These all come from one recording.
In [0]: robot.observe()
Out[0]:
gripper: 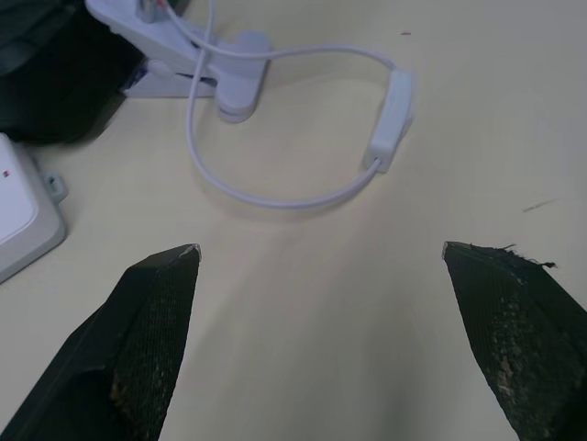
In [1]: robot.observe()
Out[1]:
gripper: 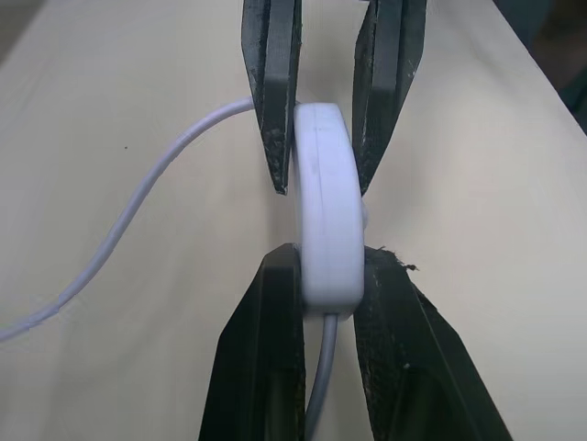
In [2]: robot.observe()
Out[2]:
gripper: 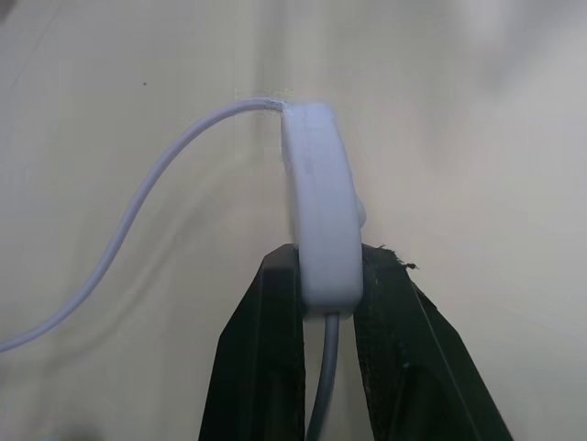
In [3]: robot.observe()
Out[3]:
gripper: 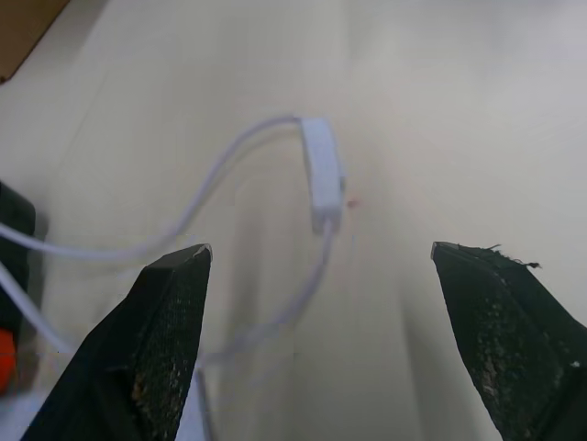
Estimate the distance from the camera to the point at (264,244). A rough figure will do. 188 millimetres or so.
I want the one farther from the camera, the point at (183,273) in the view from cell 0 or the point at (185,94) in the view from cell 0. It's the point at (185,94) in the view from cell 0.
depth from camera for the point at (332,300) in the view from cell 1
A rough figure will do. I'd say 72 millimetres.
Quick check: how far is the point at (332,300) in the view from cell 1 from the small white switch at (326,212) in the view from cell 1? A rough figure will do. My estimate is 18 millimetres.
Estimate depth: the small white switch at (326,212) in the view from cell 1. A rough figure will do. That's 75 millimetres.
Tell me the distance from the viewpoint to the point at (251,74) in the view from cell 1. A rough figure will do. Maybe 96 millimetres.
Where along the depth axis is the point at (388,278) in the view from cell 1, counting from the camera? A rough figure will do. 70 millimetres, roughly.
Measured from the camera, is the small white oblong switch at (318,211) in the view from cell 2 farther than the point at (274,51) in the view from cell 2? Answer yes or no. no
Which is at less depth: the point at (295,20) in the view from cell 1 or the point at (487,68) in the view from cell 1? The point at (295,20) in the view from cell 1 is closer to the camera.
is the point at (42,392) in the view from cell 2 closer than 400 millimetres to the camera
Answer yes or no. yes
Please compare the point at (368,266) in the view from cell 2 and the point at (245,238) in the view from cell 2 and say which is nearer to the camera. That's the point at (368,266) in the view from cell 2.
